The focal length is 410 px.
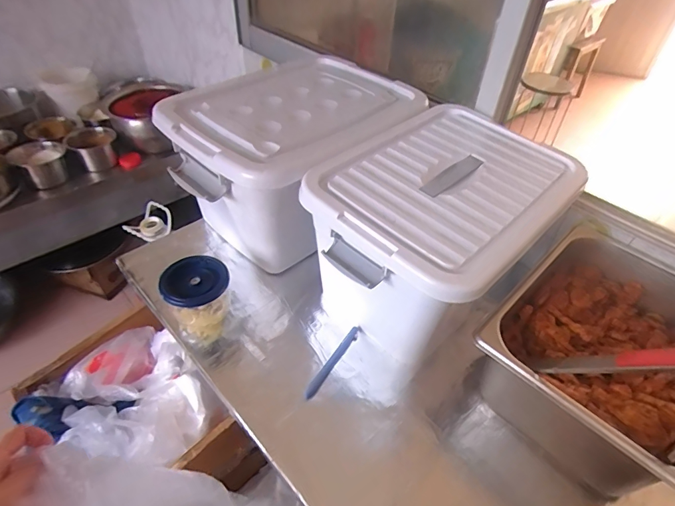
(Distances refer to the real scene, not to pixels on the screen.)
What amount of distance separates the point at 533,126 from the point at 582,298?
6.892ft

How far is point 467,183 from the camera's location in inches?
22.76

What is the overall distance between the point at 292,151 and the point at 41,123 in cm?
131.1

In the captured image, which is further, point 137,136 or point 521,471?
point 137,136

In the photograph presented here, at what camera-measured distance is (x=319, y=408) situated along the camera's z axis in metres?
0.569

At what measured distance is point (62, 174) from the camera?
1361 mm

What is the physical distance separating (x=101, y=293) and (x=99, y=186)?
56.8 centimetres

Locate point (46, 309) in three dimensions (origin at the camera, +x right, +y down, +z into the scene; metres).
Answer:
(-1.170, 0.225, 1.644)

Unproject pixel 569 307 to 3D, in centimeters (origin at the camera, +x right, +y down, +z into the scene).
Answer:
(33.6, 7.9, 59.3)

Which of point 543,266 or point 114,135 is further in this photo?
point 114,135

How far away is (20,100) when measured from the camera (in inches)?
71.58

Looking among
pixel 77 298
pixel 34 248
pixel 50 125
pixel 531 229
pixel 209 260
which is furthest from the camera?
pixel 77 298

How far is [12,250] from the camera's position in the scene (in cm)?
125.8

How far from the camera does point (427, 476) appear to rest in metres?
0.518

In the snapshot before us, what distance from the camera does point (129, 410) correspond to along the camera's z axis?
2.160 ft

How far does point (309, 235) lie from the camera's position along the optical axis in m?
0.686

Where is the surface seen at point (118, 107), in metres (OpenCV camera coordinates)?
(-0.785, -0.520, 1.467)

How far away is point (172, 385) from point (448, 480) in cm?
47.4

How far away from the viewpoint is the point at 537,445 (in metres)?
0.551

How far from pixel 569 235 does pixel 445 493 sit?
16.57 inches

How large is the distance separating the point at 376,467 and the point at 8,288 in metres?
1.794

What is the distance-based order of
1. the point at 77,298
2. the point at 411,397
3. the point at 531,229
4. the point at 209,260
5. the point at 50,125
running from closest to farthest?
the point at 531,229 < the point at 411,397 < the point at 209,260 < the point at 50,125 < the point at 77,298
